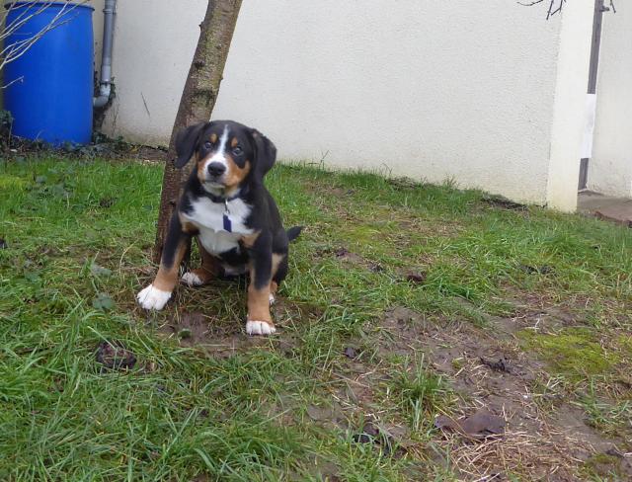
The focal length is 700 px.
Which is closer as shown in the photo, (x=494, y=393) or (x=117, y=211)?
(x=494, y=393)

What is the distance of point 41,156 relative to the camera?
6.48 m

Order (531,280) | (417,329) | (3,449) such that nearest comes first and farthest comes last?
(3,449) < (417,329) < (531,280)

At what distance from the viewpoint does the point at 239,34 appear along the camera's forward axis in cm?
737

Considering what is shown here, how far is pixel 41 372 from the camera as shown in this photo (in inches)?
98.2

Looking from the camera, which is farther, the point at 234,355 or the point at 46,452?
the point at 234,355

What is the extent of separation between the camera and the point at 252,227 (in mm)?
3002

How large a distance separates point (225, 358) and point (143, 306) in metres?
0.49

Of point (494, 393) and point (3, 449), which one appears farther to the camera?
point (494, 393)

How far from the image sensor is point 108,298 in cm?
301

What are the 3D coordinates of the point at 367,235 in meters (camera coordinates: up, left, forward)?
(0.04, -0.34, 4.66)

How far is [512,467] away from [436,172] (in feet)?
14.3

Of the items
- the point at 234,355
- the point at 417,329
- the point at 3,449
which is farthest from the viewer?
the point at 417,329

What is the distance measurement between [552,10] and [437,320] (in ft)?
12.0

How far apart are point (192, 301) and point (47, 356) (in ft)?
2.41

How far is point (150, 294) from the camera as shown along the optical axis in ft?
10.0

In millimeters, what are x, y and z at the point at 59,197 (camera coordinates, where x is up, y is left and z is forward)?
(298, 1740, 4770)

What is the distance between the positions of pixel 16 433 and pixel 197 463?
1.84ft

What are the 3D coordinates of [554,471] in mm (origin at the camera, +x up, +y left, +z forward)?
(-801, -828, 2439)

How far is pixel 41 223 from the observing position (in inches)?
165

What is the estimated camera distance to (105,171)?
222 inches

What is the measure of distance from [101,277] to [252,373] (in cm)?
101

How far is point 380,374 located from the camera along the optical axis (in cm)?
289
